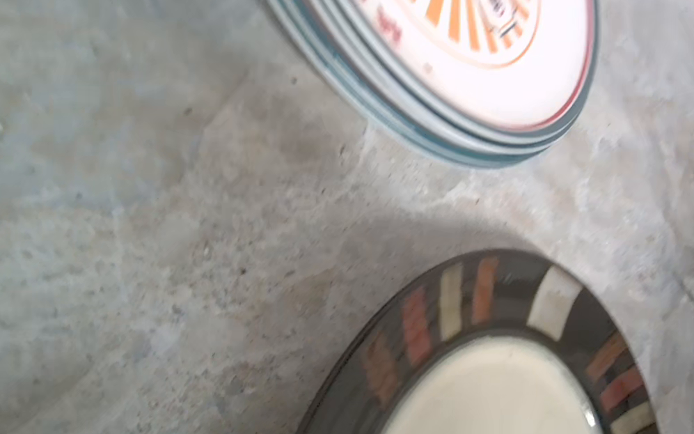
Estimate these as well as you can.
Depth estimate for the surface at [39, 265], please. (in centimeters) 12.8 centimeters
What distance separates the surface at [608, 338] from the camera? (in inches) 8.6 inches
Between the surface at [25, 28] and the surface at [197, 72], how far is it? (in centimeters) 4.2 centimeters
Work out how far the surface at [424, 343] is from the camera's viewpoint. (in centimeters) 16.4 centimeters
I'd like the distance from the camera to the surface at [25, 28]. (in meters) 0.136 meters
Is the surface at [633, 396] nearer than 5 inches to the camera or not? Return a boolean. false
